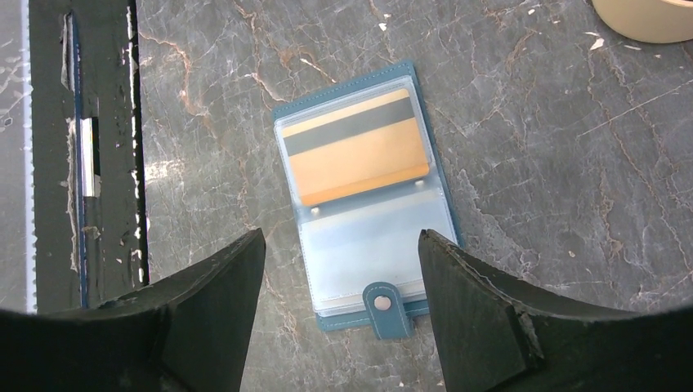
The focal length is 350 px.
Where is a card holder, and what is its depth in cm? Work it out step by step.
Pixel: (359, 157)
Endpoints: (338, 84), (402, 336)
Span in the image = sqrt((402 - 338)**2 + (336 - 84)**2) = 260 px
Real span ~ 16.5 cm
Depth = focal length * real span / span in the image = 350 * 16.5 / 260 = 22.2 cm
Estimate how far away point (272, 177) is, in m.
0.255
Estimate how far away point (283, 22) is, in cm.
26.1
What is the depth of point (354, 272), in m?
0.219
